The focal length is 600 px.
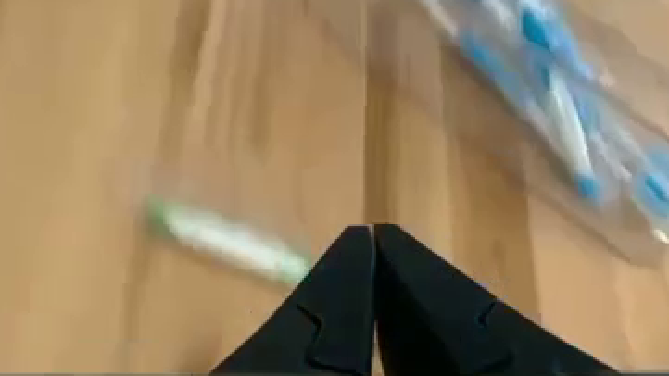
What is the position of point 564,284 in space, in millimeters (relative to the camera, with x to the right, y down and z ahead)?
(108, 45, 289)

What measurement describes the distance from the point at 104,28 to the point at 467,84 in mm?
193

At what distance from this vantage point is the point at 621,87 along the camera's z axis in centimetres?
36.2

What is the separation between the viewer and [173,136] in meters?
0.272

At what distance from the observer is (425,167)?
0.300 m

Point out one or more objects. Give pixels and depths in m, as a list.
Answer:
- green toothbrush [228,245]: 0.249 m

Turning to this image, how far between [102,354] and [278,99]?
0.460ft

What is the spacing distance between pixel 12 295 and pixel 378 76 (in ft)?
0.652

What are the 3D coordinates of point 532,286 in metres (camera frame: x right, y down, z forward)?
(0.092, 0.045, 0.284)

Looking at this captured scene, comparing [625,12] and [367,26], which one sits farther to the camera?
[625,12]

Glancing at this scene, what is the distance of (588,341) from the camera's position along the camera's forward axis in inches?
10.95

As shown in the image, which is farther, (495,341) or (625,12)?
(625,12)

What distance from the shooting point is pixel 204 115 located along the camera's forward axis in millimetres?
281

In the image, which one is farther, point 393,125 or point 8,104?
point 393,125

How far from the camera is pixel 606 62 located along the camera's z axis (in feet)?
1.213

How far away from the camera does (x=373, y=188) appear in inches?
11.29

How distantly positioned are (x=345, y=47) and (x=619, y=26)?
0.641 ft

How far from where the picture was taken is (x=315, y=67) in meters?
0.310
